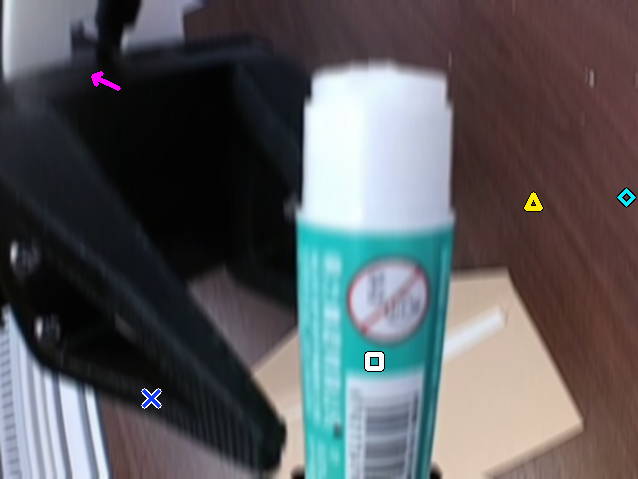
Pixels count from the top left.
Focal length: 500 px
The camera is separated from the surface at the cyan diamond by 35.5 centimetres.
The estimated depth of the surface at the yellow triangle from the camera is 37.5 centimetres.
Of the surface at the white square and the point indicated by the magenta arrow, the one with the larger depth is the point indicated by the magenta arrow.
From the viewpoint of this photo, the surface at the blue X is 9.1 centimetres away.
